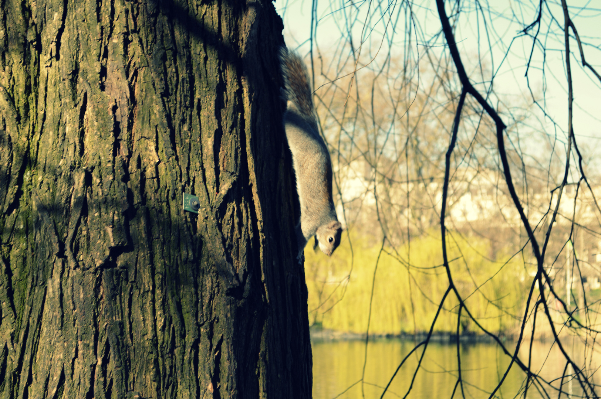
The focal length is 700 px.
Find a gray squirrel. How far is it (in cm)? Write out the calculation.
Location: (308, 158)
Edge pixels: (286, 48), (328, 255)
Apparent size = √((328 - 286)² + (255 - 48)²) = 211 px
Physical size ≈ 41.0 cm
Distance from the camera = focal length × physical size / apparent size = 700 × 41.0 / 211 = 136.0 cm
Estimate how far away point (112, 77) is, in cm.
103.6
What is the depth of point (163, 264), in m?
1.027
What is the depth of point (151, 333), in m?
1.008
